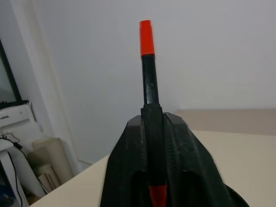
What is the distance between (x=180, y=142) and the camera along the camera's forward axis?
6.6 centimetres

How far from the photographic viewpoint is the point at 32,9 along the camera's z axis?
1110 mm

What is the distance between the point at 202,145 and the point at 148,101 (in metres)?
0.042

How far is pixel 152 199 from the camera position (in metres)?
0.075

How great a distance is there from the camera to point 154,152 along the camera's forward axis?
0.266ft

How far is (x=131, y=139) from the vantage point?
70mm

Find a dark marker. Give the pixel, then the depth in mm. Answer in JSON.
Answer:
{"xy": [148, 64], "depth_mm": 108}

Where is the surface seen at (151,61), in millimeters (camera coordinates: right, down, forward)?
(9, -27, 109)

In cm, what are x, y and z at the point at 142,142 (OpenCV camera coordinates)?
(0.2, 1.5, 6.7)

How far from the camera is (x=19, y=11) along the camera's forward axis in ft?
3.501

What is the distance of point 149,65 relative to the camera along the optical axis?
0.108 meters

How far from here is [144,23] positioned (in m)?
0.120
